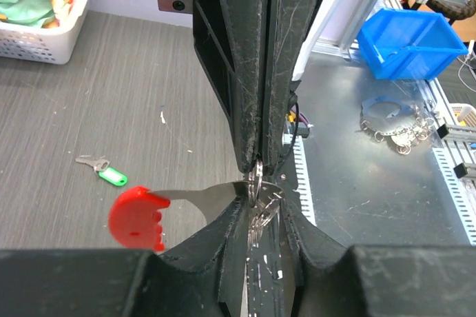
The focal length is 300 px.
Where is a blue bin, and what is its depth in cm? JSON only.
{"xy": [408, 51], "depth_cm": 71.4}
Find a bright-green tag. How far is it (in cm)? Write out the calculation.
Pixel: (109, 175)
Edges: (103, 171), (125, 183)
Apparent size = √((125 − 103)² + (183 − 171)²) = 25 px
True size ≈ 4.1 cm
Distance = focal length × true size / apparent size = 300 × 4.1 / 25 = 49.2 cm
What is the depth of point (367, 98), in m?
0.74
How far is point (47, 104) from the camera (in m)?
0.52
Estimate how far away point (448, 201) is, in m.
0.64
